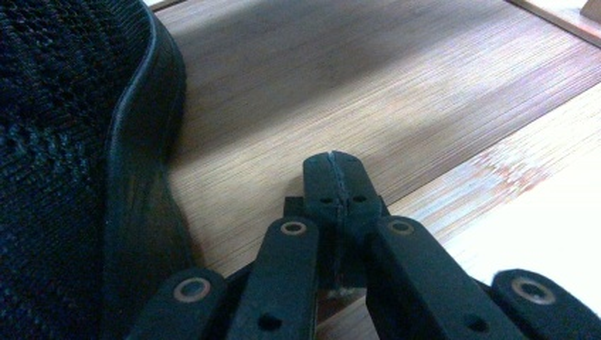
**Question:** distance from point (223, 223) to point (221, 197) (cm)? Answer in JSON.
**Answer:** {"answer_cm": 1.4}

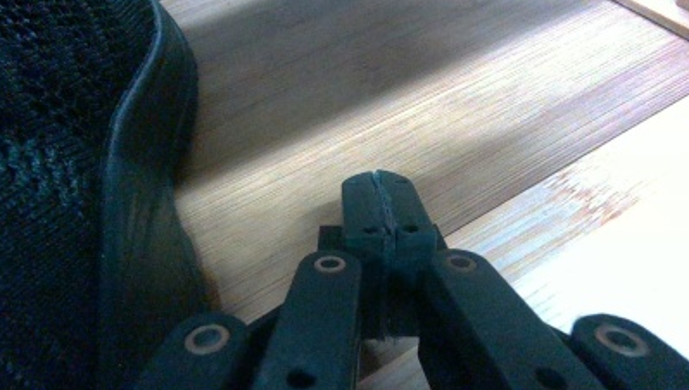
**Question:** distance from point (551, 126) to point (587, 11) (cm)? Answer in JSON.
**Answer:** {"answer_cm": 6.8}

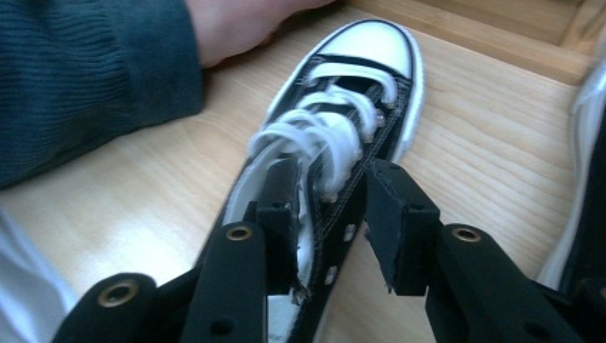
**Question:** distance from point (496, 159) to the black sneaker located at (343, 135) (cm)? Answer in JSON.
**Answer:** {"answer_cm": 12.1}

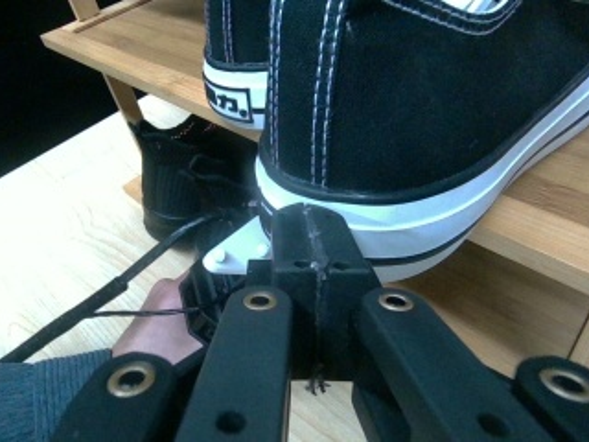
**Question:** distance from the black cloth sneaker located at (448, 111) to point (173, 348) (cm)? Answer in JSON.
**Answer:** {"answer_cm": 21.7}

